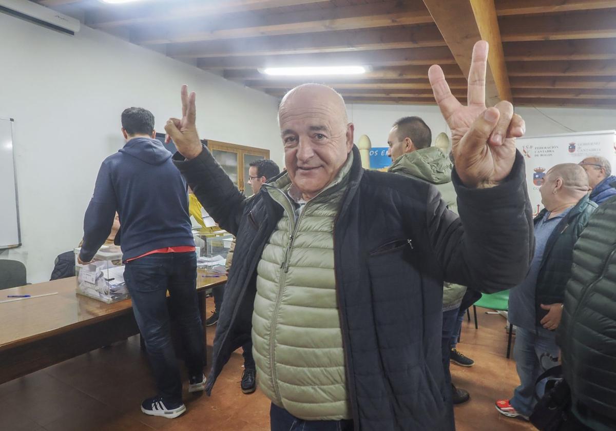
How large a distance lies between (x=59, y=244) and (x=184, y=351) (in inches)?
95.0

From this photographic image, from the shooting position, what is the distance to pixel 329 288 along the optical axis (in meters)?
0.88

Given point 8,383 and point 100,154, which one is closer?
point 8,383

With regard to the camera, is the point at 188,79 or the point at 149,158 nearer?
the point at 149,158

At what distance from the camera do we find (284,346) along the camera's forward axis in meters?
0.93

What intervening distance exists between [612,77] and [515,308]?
3.89 m

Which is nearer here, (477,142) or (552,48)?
(477,142)

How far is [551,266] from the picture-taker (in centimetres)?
190

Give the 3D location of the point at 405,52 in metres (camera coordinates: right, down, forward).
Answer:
(1.17, -1.96, 4.19)

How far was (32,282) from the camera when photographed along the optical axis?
11.6 feet

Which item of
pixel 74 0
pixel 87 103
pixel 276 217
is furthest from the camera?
pixel 87 103

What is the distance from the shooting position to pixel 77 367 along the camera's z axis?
8.98 ft

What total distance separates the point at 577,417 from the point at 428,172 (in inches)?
43.1

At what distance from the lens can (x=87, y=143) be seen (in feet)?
13.0

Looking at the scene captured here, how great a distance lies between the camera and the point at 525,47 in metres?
3.64

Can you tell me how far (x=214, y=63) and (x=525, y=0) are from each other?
13.1ft

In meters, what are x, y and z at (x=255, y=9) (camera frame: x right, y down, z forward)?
(-0.51, -2.00, 3.39)

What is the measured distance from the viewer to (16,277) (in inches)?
117

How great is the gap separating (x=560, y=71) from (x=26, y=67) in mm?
5694

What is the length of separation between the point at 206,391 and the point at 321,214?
2.26 ft

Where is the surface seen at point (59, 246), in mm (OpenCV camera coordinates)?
(-2709, 333, 3807)

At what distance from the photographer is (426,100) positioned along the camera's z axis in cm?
632

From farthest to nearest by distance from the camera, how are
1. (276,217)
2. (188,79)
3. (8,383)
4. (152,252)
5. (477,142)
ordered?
(188,79)
(8,383)
(152,252)
(276,217)
(477,142)
